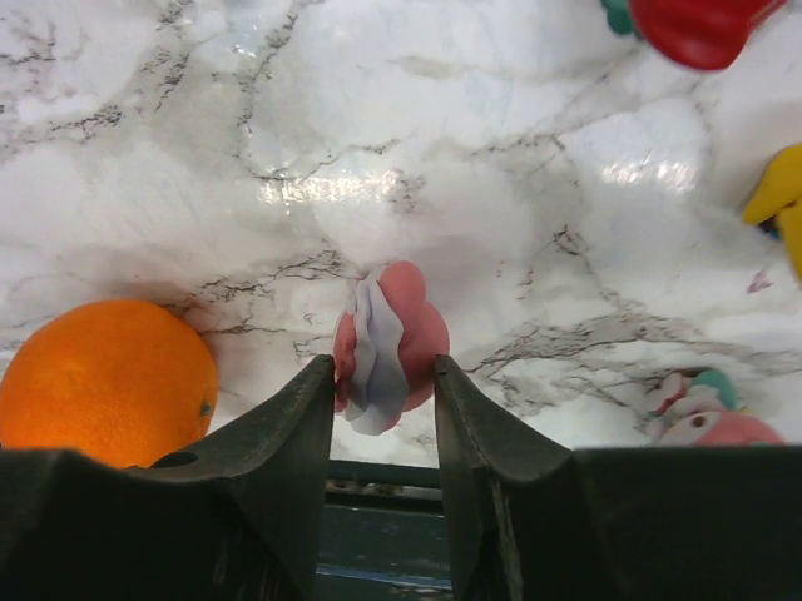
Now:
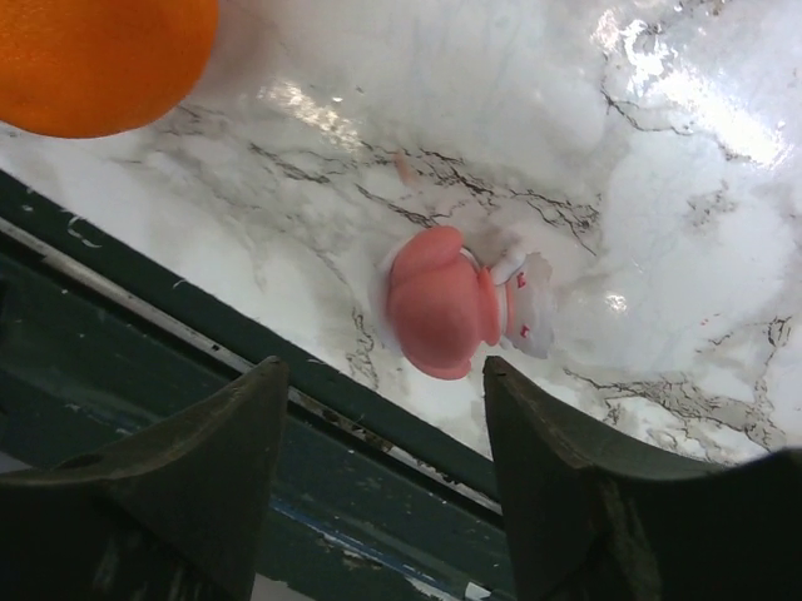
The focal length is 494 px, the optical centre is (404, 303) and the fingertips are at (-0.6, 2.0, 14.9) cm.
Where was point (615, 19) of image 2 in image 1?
[221, 131]
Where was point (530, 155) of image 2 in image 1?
[257, 246]
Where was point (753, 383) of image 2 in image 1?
[598, 295]
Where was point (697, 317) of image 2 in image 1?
[489, 273]
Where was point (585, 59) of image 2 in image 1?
[227, 166]
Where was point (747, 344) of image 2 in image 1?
[555, 268]
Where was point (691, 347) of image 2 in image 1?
[511, 299]
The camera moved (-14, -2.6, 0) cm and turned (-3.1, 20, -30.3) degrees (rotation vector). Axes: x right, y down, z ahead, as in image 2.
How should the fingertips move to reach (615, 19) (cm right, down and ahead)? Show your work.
In image 1: (221, 131)
Lens distortion: small
Corrected for the turn = (221, 131) rotated by (3.1, -20, 30.3) degrees = (144, -67)
Shift in x = 144 - 615 = -471 px
Pixels from centre = 144 - 404 = -260 px
Depth = (focal length * move right - pixels from centre * move ahead) / shift = (494 * (-14) - (-260) * 0) / (-471) = (-6916 - 0) / (-471) = -6916 / (-471) = 14.7 cm
Right of the camera: about 6.4 cm
Down from the camera: about -8.6 cm
Offset = (right, down, depth) - fingertips = (6.4, -8.6, 14.7) - (-0.6, 2.0, 14.9) = (7.0, -10.6, -0.2) cm
Would the fingertips close on that exact spot? no
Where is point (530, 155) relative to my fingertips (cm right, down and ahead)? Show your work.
In image 1: (257, 246)
Lens distortion: small
Corrected for the turn = (257, 246) rotated by (3.1, -20, 30.3) degrees = (115, 78)
Shift in x = 115 - 530 = -415 px
Pixels from centre = 115 - 404 = -289 px
Depth = (focal length * move right - pixels from centre * move ahead) / shift = (494 * (-14) - (-289) * 0) / (-415) = (-6916 - 0) / (-415) = -6916 / (-415) = 16.7 cm
Right of the camera = (x - centre x) * depth / focal length = (530 - 404) * 16.7 / 494 = 4.3 cm
Down from the camera = (y - centre y) * depth / focal length = (155 - 303) * 16.7 / 494 = -5.0 cm
Offset = (right, down, depth) - fingertips = (4.3, -5.0, 16.7) - (-0.6, 2.0, 14.9) = (4.9, -7.0, 1.8) cm
Would the fingertips close on that exact spot? no
